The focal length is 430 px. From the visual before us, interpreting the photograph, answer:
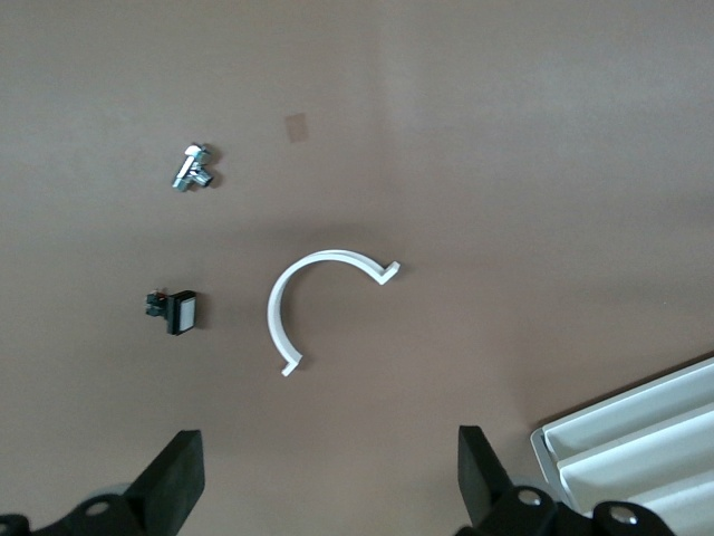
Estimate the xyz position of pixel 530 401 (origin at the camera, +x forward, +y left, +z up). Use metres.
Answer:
(0.523, -0.207, -0.156)

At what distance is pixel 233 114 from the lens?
0.487 m

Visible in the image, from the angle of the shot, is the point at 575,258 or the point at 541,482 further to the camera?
the point at 541,482

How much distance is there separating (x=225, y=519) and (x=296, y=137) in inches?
21.47

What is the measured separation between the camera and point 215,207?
1.691ft

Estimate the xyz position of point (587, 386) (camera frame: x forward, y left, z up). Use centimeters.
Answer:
(51.0, -26.9, -13.5)

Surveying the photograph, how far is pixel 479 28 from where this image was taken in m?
0.435

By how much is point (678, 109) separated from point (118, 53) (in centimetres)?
60.2

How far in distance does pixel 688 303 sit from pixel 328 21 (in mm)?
495

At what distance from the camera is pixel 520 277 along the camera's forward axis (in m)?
0.489

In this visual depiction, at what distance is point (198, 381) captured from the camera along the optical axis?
1.890ft

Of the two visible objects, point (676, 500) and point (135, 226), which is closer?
point (676, 500)

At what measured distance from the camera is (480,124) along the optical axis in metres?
0.456

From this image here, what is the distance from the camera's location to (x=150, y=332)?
22.37 inches

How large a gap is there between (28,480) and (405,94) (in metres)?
0.777

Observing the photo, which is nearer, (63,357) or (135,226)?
(135,226)

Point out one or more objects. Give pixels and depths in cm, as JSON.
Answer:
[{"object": "metal fitting", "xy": [193, 168], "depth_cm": 49.5}]

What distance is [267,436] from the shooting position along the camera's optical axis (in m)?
0.583
